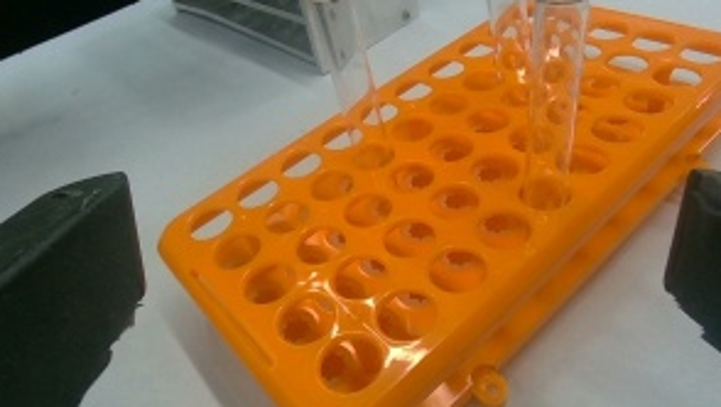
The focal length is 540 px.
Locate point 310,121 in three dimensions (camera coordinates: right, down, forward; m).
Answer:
(-0.032, -0.053, 0.340)

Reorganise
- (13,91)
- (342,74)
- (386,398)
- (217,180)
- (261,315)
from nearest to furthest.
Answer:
(386,398), (261,315), (342,74), (217,180), (13,91)

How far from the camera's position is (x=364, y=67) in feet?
0.657

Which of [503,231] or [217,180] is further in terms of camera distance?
[217,180]

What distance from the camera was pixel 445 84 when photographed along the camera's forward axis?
9.81 inches

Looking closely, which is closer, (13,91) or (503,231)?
(503,231)

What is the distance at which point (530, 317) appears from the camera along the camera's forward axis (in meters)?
0.186

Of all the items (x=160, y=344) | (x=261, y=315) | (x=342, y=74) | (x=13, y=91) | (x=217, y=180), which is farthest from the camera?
(x=13, y=91)

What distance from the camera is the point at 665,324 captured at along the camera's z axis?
19.6cm

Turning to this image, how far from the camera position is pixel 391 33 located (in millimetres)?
405

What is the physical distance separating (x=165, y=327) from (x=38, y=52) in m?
0.418

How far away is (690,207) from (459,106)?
0.170 meters

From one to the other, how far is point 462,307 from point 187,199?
0.650 ft

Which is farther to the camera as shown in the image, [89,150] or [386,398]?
[89,150]

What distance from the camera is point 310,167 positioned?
251 mm

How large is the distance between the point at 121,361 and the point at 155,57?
309mm

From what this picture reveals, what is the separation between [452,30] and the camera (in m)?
0.391

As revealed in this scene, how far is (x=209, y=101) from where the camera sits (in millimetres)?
387

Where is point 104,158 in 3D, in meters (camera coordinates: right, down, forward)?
(-0.172, -0.031, 0.357)

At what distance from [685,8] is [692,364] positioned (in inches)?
10.47

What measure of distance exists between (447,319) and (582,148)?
3.60 inches

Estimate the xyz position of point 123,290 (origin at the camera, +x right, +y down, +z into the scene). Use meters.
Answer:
(-0.037, 0.013, 0.083)

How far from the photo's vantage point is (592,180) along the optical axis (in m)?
0.186
